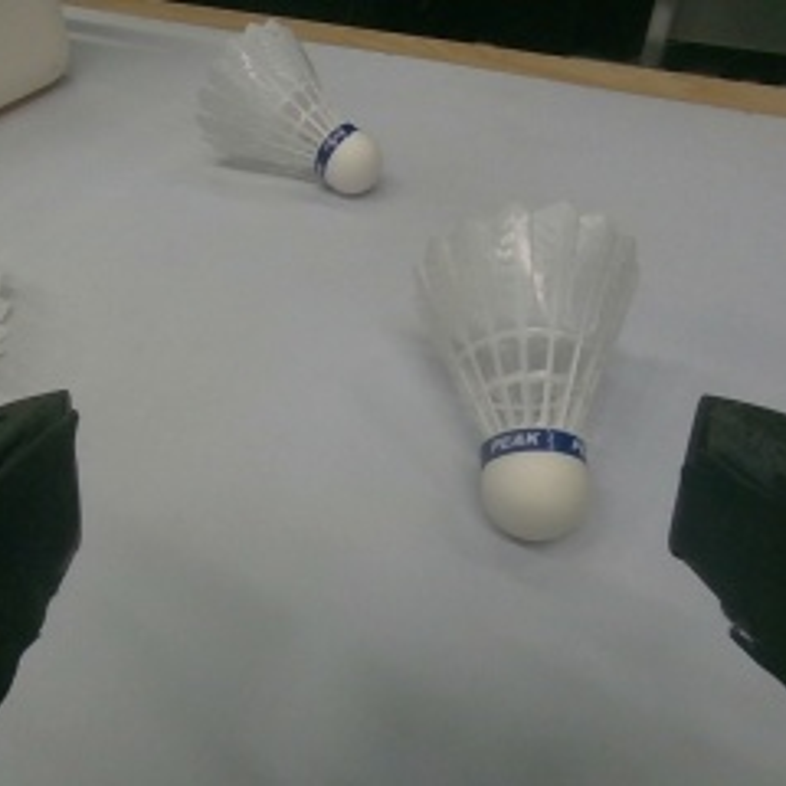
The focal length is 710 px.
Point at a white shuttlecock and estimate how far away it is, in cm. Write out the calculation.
Pixel: (528, 276)
Opposite edges: (511, 207), (588, 495)
Span in pixels = √((588 - 511)² + (495 - 207)²) = 298 px
Actual span ≈ 7.6 cm
Depth = focal length · actual span / span in pixels = 710 · 7.6 / 298 = 18.1 cm
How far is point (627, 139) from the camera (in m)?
0.34
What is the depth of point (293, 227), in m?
0.30
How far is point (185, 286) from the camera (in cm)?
27.2
